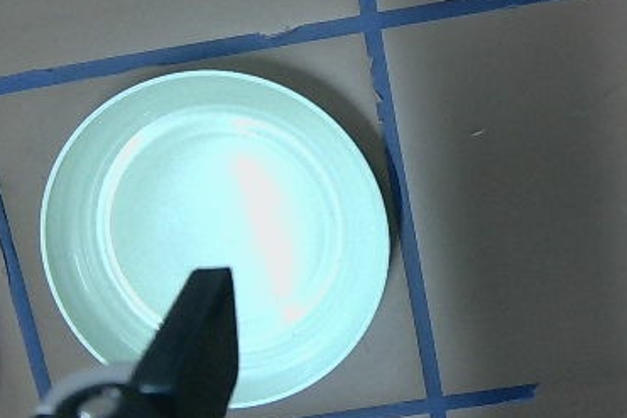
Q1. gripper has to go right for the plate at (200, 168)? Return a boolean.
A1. false

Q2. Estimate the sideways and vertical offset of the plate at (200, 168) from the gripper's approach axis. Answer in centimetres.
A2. 14.2 cm to the left and 6.4 cm down

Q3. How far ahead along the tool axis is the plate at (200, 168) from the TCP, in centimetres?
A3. approx. 28.9 cm

